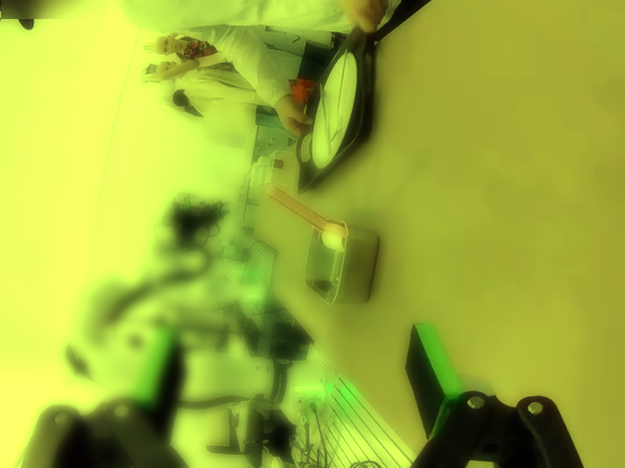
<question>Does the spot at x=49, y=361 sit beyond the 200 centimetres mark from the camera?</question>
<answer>yes</answer>
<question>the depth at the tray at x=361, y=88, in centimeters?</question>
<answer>72.0 centimetres</answer>
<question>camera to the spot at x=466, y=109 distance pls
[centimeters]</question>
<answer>42.5 centimetres</answer>
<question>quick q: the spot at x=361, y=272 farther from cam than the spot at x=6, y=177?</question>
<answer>no</answer>
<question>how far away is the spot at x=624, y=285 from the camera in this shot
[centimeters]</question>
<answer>21.4 centimetres</answer>
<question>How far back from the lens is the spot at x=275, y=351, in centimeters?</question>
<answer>221.4 centimetres</answer>
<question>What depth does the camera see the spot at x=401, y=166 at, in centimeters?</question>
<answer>56.2 centimetres</answer>
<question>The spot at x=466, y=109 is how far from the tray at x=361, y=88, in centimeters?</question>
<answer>33.3 centimetres</answer>
